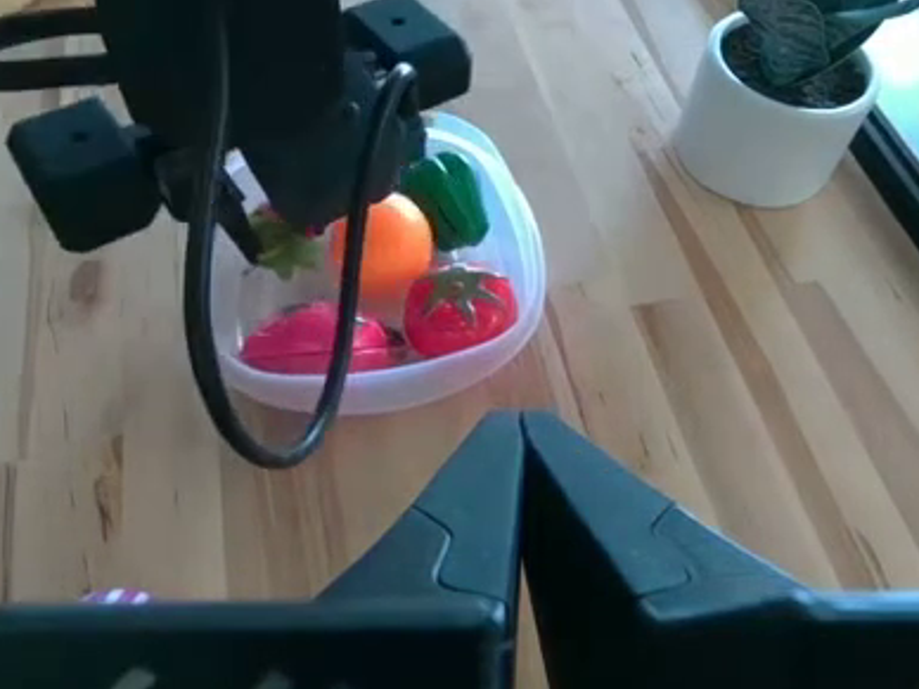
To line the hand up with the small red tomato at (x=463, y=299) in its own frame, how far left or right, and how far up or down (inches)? 0.1 in to the left, 2.8 in down
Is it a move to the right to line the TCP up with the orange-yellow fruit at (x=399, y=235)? No
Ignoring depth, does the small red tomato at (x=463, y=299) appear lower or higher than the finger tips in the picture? Higher
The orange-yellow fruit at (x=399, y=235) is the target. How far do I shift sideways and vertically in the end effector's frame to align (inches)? 1.3 in to the left, 1.6 in down
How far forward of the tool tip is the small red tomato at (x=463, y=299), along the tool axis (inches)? 10.1 in
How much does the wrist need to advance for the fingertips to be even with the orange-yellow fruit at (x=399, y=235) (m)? 0.267 m
